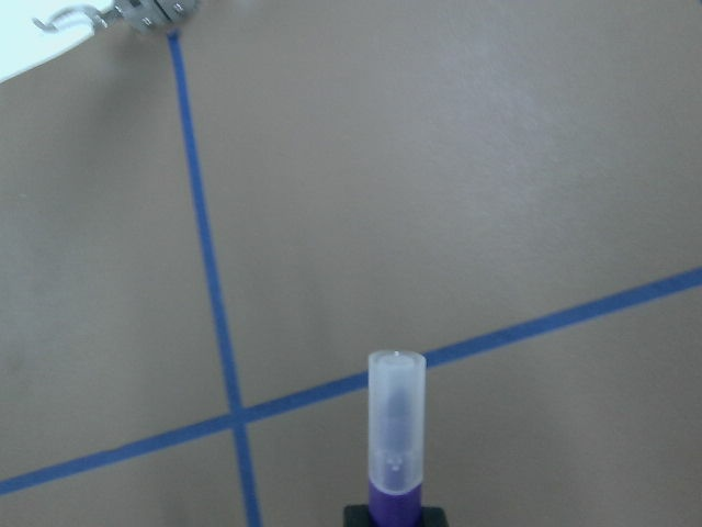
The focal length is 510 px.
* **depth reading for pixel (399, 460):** 146 mm
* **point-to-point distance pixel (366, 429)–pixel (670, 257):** 211 mm
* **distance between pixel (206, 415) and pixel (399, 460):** 232 mm
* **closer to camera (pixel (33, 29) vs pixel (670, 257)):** pixel (670, 257)
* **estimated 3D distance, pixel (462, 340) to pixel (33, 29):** 759 mm
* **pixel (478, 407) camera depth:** 301 mm
